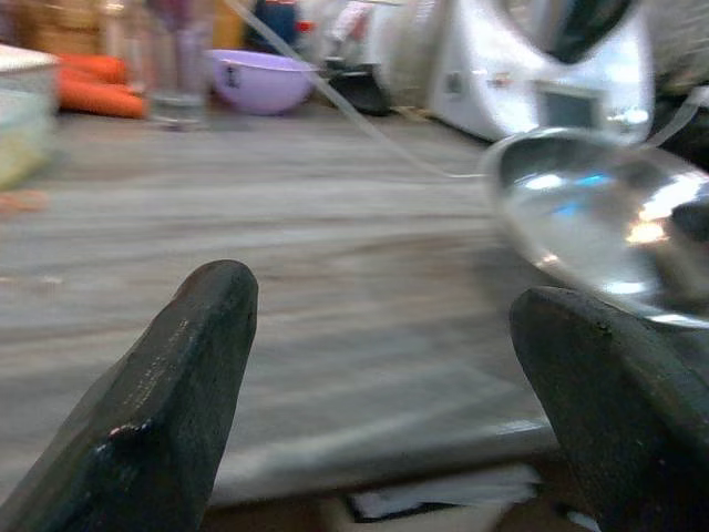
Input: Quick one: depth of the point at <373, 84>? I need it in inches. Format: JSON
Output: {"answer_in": 26.9}
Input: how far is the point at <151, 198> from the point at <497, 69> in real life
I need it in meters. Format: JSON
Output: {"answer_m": 0.459}
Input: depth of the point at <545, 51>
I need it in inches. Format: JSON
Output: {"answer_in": 23.9}
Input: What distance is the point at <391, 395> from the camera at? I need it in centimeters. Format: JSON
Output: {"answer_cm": 18.1}
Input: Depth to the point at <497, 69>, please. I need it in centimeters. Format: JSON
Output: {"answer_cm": 57.1}
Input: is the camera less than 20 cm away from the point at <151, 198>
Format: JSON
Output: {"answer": false}
